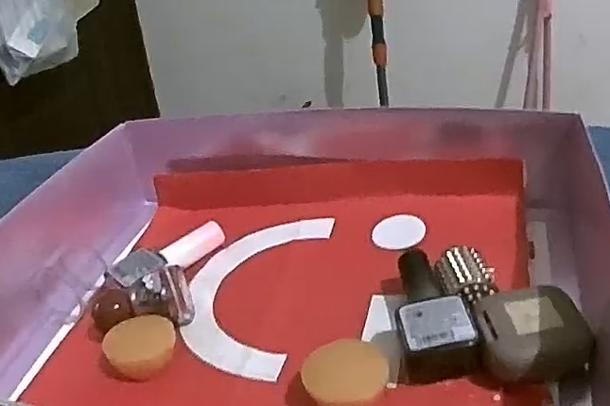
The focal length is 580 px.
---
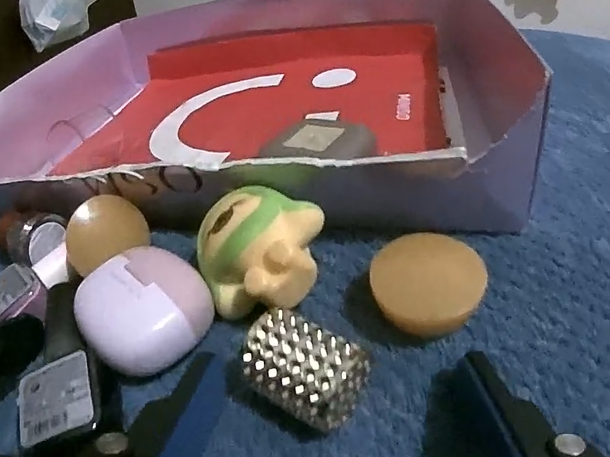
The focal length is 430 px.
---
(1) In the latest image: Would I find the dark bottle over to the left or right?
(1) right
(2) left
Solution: (2) left
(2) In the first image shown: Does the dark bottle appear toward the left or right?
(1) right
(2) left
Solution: (1) right
